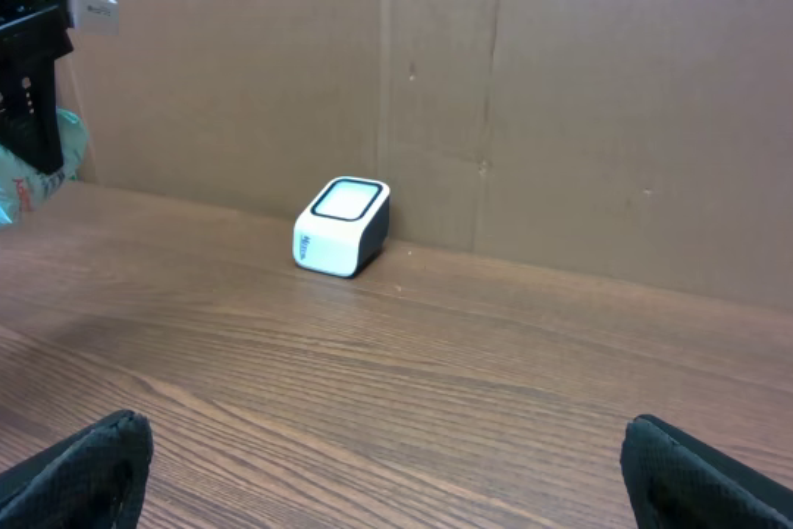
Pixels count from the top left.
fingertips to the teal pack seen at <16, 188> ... 343mm.
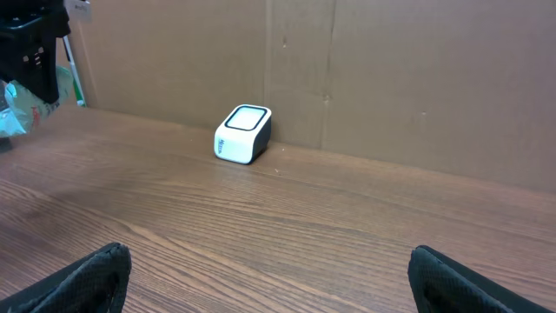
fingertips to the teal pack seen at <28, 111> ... 356mm.
